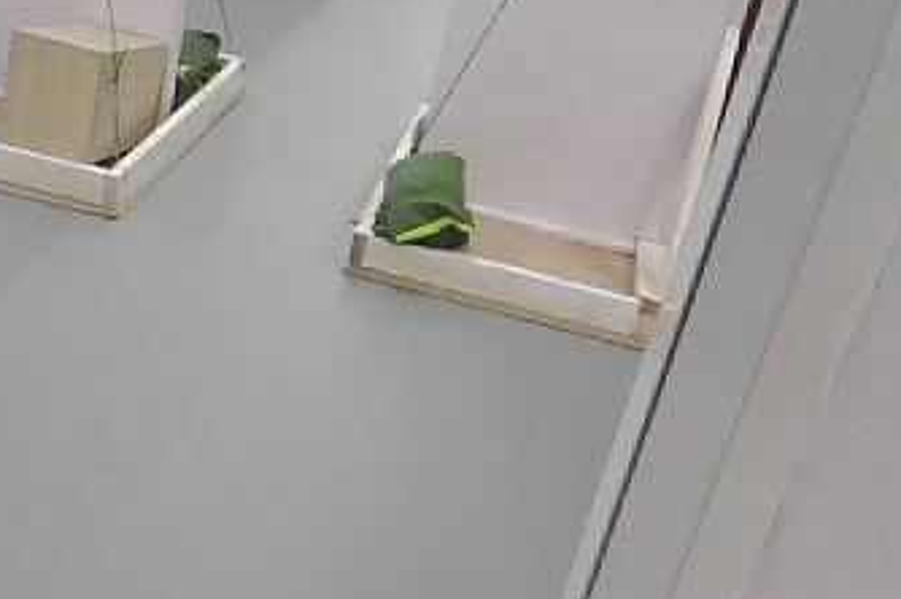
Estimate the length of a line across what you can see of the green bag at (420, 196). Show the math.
True size ≈ 17.1 cm
Edge pixels: (385, 192), (465, 203)
Size in pixels = √((465 - 385)² + (203 - 192)²) = 81 px
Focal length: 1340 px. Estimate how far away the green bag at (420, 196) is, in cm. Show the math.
Distance = focal length × true size / size in pixels = 1340 × 17.1 / 81 = 282.9 cm
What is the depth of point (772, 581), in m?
0.558
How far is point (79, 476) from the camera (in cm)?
194.3
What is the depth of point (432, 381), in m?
2.424
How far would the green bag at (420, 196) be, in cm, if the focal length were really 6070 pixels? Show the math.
Distance = focal length × true size / size in pixels = 6070 × 17.1 / 81 = 1281.4 cm
